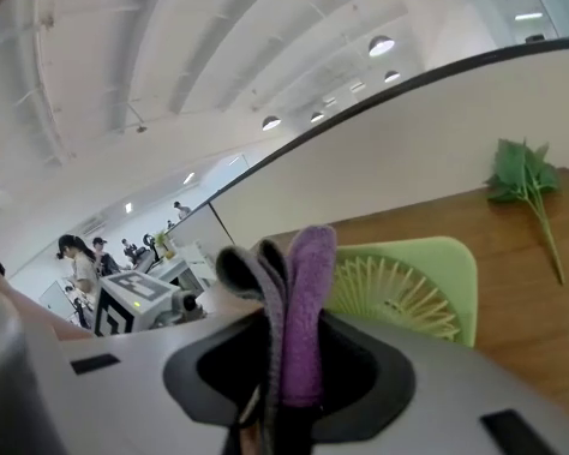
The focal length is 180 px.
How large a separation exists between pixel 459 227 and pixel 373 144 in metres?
0.26

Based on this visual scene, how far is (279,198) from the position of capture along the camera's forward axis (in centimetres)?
62.7

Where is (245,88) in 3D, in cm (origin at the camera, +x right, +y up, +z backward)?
(-99.4, 336.5, -367.6)

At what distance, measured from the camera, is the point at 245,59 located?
9.322 ft

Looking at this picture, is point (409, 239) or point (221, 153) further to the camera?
point (221, 153)

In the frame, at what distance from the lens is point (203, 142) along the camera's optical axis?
13.150ft

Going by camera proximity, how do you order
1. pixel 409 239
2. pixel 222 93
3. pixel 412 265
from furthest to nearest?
pixel 222 93 > pixel 409 239 > pixel 412 265

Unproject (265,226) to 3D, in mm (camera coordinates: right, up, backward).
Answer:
(-77, 5, -746)

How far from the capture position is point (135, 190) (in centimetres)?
335.5

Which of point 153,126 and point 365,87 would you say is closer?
point 153,126

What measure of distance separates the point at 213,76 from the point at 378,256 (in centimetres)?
452.7

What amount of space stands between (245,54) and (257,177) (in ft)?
12.89

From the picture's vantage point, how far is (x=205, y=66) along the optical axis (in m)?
2.60

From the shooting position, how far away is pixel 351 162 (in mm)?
424

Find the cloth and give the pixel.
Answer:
(305, 294)

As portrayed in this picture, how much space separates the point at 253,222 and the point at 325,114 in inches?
213.16

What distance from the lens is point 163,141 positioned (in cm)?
339.5

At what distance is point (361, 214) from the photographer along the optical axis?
477 mm
